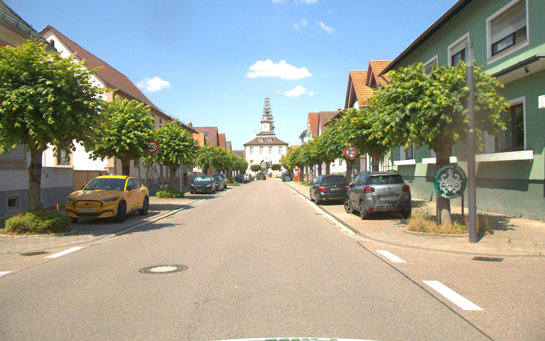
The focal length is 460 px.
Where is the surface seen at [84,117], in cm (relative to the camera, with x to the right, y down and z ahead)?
(-531, -133, 1264)

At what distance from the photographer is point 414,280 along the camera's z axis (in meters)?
6.73

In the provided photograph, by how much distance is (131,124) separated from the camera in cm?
2042

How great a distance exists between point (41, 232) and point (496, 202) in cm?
1464

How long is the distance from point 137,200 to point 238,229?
6.49 meters

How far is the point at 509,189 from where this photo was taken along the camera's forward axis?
598 inches

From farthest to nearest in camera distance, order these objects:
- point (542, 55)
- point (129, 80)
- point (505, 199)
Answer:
1. point (129, 80)
2. point (505, 199)
3. point (542, 55)

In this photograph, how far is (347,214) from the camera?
18493 millimetres

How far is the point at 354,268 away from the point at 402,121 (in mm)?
5714

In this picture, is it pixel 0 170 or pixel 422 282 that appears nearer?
pixel 422 282

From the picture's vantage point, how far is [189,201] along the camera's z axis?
92.0 ft

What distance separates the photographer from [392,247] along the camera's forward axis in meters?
10.2

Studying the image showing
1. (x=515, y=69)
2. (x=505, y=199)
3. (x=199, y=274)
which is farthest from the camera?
(x=505, y=199)

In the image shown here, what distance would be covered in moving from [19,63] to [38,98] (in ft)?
4.02

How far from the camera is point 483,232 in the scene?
11839 millimetres

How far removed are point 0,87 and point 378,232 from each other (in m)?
10.9

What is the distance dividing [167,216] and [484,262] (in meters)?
13.7

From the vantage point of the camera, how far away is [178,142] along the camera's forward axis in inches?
1161

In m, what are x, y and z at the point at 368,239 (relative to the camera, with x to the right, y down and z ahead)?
(2.28, 1.72, 11.45)

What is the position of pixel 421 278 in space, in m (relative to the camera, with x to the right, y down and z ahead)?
(2.15, 1.57, 6.81)

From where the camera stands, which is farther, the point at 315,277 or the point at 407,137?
the point at 407,137

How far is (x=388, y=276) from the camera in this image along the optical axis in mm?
6944
